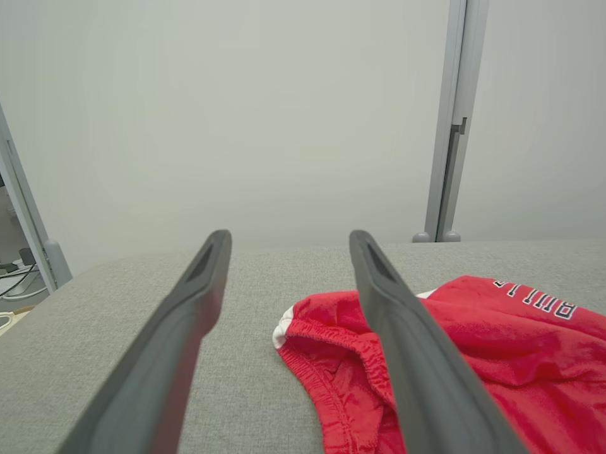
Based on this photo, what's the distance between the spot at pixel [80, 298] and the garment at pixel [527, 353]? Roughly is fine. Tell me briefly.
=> Roughly 46 centimeters.
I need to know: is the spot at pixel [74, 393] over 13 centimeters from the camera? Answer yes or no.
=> yes
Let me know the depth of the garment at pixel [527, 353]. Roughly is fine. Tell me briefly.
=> Close to 21 centimeters.
